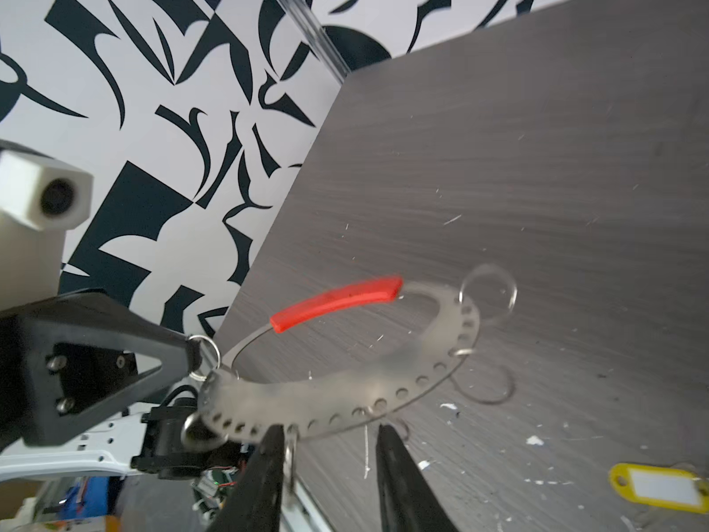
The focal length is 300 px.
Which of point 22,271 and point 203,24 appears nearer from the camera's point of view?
point 22,271

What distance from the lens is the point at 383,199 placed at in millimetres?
500

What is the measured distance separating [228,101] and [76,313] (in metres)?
0.62

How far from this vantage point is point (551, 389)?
0.907 feet

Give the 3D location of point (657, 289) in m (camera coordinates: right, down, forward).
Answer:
(0.246, 0.018, 0.265)

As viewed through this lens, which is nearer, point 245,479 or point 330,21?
point 245,479

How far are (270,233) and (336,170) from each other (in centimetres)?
20.5

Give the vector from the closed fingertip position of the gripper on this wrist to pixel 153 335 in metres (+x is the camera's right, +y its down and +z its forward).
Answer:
(-0.100, -0.016, 0.059)

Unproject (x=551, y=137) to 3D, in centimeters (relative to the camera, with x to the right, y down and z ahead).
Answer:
(22.9, -14.1, 37.1)

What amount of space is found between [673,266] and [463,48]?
448mm

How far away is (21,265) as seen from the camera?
5.32 inches

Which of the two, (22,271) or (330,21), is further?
(330,21)

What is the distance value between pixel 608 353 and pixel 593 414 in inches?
1.94

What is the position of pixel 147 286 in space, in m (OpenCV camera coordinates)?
(-0.439, 0.040, 0.596)

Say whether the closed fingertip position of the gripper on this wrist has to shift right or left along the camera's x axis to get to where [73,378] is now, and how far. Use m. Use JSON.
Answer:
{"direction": "left", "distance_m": 0.140}

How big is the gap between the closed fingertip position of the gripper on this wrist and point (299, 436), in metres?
0.04

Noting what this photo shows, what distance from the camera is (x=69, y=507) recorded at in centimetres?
70.0

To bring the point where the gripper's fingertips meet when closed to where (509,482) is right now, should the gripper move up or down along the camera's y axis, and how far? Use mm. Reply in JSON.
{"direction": "down", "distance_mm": 123}

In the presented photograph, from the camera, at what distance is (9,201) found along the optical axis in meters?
0.12

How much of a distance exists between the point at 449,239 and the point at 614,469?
0.806 feet

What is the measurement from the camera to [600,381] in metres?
0.26

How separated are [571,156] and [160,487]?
81.7 centimetres

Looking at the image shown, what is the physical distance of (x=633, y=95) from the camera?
0.34 metres

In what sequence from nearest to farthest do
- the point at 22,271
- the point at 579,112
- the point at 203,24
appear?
the point at 22,271 → the point at 579,112 → the point at 203,24

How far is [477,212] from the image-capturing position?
38.8cm

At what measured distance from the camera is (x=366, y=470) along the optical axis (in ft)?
1.11

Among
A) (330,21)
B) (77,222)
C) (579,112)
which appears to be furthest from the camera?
(330,21)
